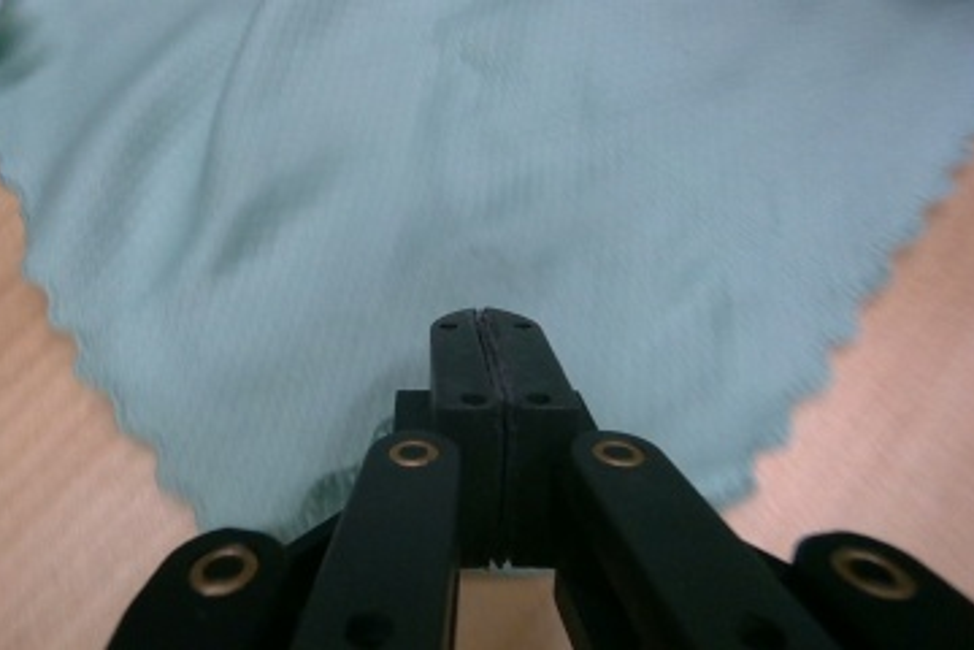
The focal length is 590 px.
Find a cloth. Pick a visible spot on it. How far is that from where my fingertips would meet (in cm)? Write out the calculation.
Where the fingertips would meet: pixel (472, 364), depth: about 11.4 cm
Cloth: pixel (458, 163), depth: about 14.3 cm
Ahead = object depth - fingertip depth = 14.3 - 11.4 = 2.9 cm
Right of the fingertips: about -0.1 cm
Down from the fingertips: about -4.7 cm
Total distance = sqrt(ahead^2 + right^2 + down^2) = sqrt(2.9^2 + (-0.1)^2 + (-4.7)^2) = 5.5 cm
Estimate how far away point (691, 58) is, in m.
0.151
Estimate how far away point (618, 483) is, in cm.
6.6
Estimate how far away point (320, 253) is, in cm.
13.7
